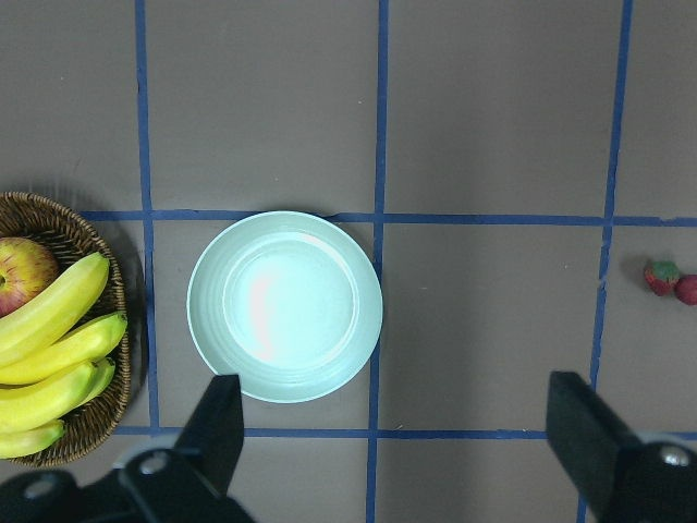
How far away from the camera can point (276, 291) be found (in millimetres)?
528

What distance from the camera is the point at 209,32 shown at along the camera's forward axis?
0.499 m

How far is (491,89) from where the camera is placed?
0.509 metres

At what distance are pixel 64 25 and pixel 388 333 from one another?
447 millimetres

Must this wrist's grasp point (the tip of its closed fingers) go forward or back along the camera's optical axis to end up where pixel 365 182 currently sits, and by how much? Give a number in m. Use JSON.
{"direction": "forward", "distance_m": 0.361}

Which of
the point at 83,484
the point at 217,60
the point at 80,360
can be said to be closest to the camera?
the point at 80,360

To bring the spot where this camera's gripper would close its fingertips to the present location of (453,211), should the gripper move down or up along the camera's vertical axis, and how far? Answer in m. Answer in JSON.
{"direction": "up", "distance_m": 0.088}

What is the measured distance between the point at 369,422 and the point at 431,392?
75 millimetres

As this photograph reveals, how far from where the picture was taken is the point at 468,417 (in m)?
0.555

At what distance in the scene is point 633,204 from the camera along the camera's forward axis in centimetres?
52.6

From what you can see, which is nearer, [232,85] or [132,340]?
[232,85]

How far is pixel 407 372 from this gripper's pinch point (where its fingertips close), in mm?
399

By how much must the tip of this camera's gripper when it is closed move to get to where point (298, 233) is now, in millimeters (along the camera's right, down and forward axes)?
(-70, -65, 356)

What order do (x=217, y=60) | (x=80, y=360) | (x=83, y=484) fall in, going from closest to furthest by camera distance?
(x=80, y=360)
(x=217, y=60)
(x=83, y=484)

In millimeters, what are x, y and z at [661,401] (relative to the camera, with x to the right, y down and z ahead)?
(334, 155, 556)

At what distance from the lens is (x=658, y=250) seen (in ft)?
1.750

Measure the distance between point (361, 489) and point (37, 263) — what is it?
40.5 centimetres

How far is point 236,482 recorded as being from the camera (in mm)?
563

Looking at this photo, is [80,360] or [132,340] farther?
[132,340]

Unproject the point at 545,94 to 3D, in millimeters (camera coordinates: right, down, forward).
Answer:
(188, -166, 510)

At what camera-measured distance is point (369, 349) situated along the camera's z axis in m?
0.521

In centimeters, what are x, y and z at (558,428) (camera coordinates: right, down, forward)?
(5.4, 4.6, 13.7)

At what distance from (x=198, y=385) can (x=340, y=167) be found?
0.277 meters

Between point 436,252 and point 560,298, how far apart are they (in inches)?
5.56

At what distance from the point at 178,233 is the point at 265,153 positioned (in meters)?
0.123

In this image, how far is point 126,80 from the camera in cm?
50.4
